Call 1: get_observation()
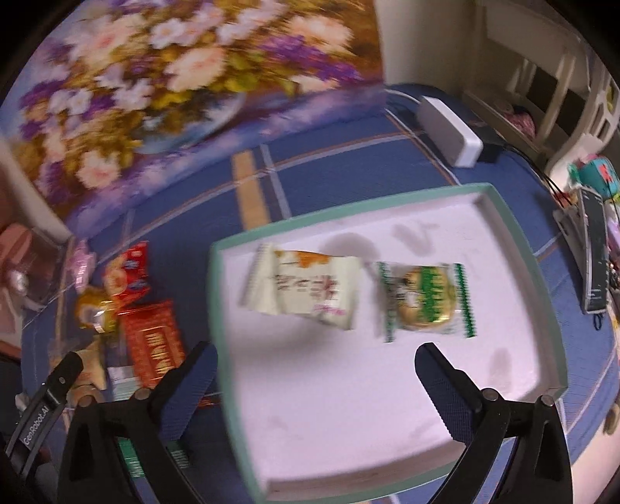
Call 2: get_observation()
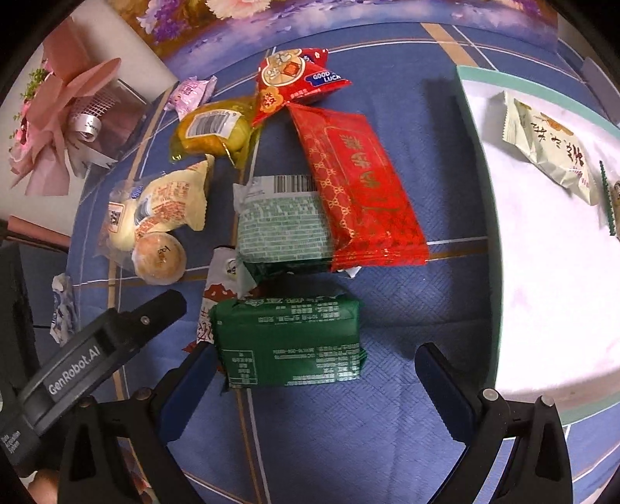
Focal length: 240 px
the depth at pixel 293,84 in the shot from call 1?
Roughly 9 in from the viewpoint.
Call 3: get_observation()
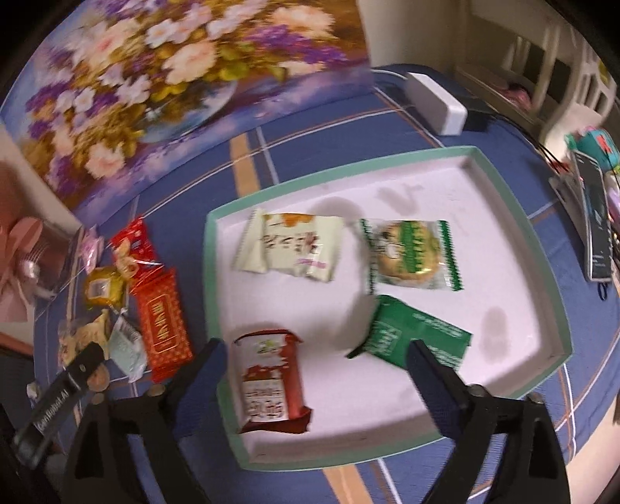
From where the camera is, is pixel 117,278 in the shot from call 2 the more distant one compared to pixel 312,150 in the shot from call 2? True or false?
True
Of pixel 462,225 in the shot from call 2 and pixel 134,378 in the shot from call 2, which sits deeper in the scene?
Pixel 134,378 in the shot from call 2 is the farther one.
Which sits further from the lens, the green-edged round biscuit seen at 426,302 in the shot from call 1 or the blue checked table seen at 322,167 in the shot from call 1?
I'd go with the blue checked table.
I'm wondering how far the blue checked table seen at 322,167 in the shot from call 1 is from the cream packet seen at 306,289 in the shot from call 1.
It comes to 6 in.
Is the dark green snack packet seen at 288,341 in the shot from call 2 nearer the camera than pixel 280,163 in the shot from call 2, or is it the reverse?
The dark green snack packet seen at 288,341 in the shot from call 2 is in front.
